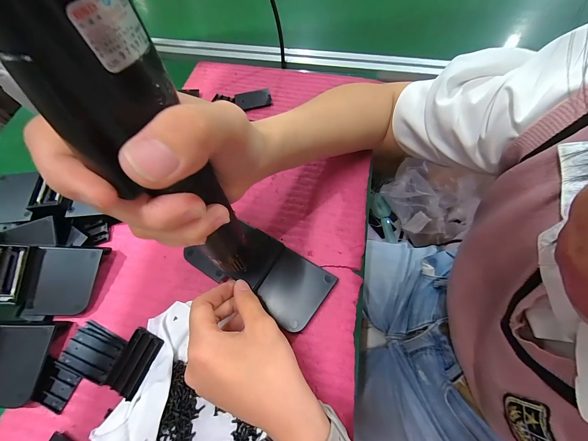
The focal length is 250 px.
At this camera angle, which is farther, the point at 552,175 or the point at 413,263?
the point at 413,263

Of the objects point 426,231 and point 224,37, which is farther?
point 224,37

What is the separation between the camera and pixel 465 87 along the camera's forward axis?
232 mm

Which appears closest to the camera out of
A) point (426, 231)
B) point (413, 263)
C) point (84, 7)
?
point (84, 7)

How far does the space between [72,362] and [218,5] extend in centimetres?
142.0

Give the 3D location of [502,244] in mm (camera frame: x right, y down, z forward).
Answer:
(191, 22, 226)

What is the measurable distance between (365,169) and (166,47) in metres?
0.456

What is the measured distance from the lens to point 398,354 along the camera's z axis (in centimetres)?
42.1

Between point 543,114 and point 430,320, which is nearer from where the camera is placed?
point 543,114

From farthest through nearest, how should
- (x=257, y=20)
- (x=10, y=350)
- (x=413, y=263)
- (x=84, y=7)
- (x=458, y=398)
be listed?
(x=257, y=20) → (x=413, y=263) → (x=458, y=398) → (x=10, y=350) → (x=84, y=7)

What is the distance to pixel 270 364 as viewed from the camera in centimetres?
17.5

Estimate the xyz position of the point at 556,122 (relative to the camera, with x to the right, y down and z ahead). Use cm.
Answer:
(19.2, -7.2, 18.1)

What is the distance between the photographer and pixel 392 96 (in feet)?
0.927

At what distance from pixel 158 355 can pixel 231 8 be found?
142.7 cm

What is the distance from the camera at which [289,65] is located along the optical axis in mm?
443

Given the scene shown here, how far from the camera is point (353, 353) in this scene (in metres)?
0.242

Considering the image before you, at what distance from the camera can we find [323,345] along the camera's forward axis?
0.247m

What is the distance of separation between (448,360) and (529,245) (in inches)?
9.11

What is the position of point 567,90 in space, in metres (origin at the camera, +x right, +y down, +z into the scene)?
(0.192, -0.091, 0.173)

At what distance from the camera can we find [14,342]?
0.806ft

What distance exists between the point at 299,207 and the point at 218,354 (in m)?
0.188

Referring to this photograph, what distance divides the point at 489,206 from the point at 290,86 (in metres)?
0.326

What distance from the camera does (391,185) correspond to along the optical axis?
2.722 ft
